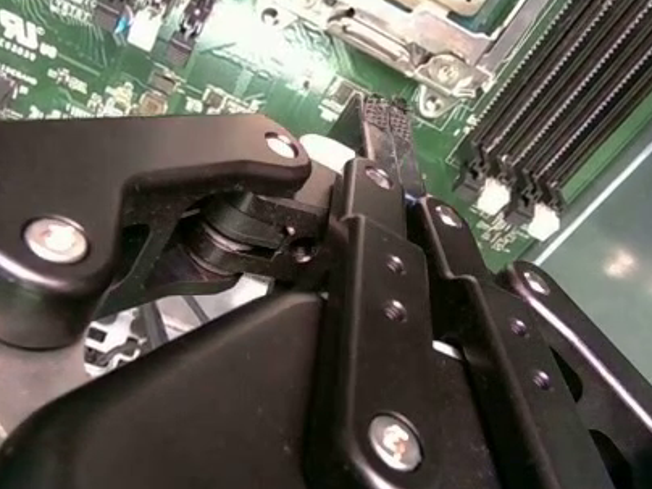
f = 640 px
<question>Say which is nearer to the lens: the surface at <391, 25> or the surface at <459, 149>.</question>
<answer>Pretty sure it's the surface at <391, 25>.</answer>
<question>Is the surface at <494, 480> nearer to the point the photo was taken from than the spot at <370, 31>?</question>
<answer>Yes</answer>
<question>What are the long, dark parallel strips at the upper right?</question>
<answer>They look like memory slots.</answer>
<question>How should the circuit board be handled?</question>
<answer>Hold it by its edges and avoid touching the components or contacts.</answer>
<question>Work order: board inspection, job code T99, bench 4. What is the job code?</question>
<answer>T99</answer>
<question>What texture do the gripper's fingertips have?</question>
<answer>The dark fingertips have a bumpy, grid-like texture.</answer>
<question>The surface at <494, 480> to the spot at <370, 31>, how far?</question>
<answer>Roughly 13.4 cm in a straight line.</answer>
<question>Is the surface at <384, 457> more remote from the camera than the surface at <317, 55>?</question>
<answer>No</answer>
